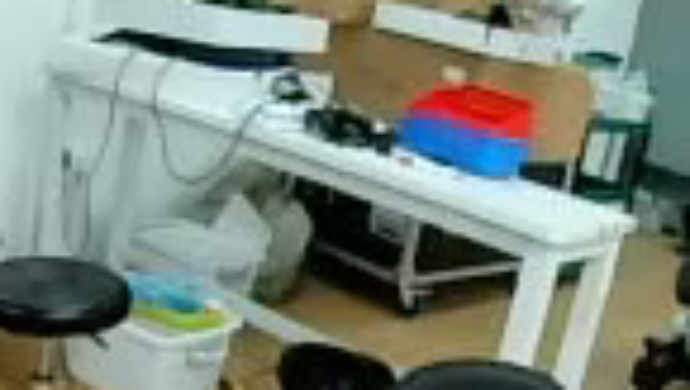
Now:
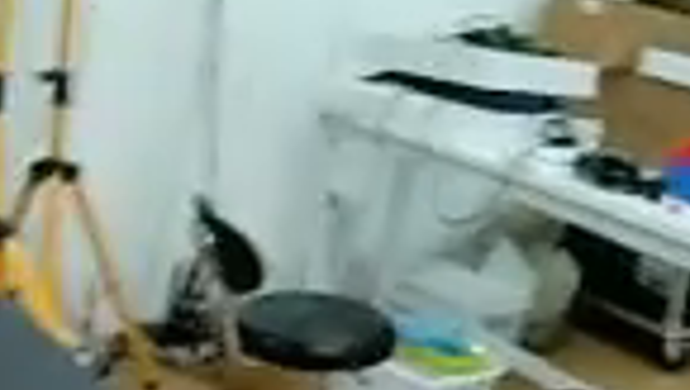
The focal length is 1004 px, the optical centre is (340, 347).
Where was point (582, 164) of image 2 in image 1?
[314, 118]
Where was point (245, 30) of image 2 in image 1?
out of view
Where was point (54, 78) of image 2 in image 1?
out of view
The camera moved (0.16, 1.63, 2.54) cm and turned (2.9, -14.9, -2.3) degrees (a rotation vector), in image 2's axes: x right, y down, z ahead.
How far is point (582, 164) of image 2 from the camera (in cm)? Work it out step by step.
Same point in image 1: (314, 118)
Lens distortion: too large to triangulate
Estimated depth ≈ 217.2 cm
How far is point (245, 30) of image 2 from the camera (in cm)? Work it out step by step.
Same point in image 1: out of view, so can't triangulate
Estimated depth ≈ 268.5 cm
